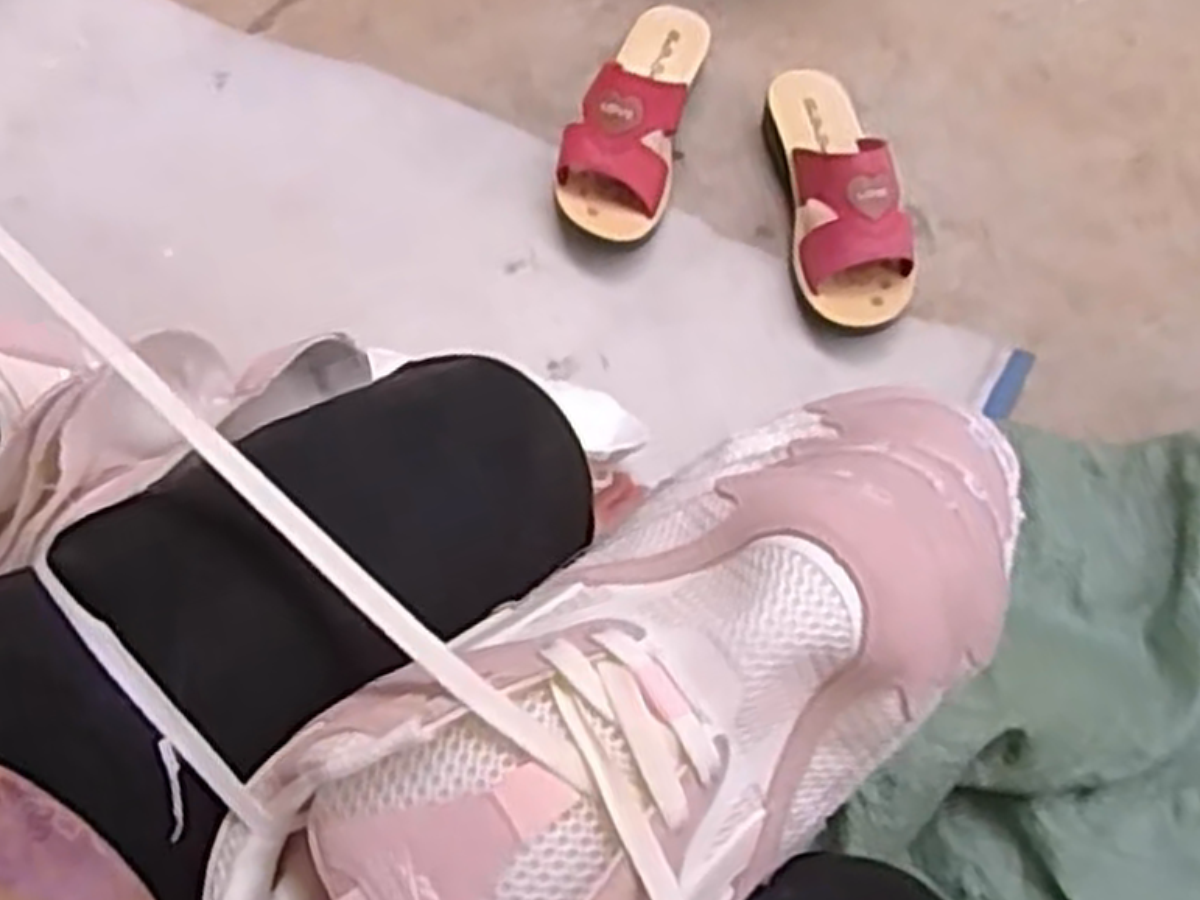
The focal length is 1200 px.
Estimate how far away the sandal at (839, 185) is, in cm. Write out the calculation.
Opposite edges: (816, 70), (866, 333)
True size ≈ 20.0 cm
Size in the image = √((866 - 816)² + (333 - 70)²) = 268 px
Depth = focal length × true size / size in the image = 1200 × 20.0 / 268 = 89.6 cm
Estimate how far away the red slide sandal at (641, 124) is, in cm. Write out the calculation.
Opposite edges: (661, 4), (598, 241)
True size ≈ 19.0 cm
Size in the image = √((661 - 598)² + (241 - 4)²) = 245 px
Depth = focal length × true size / size in the image = 1200 × 19.0 / 245 = 93.1 cm
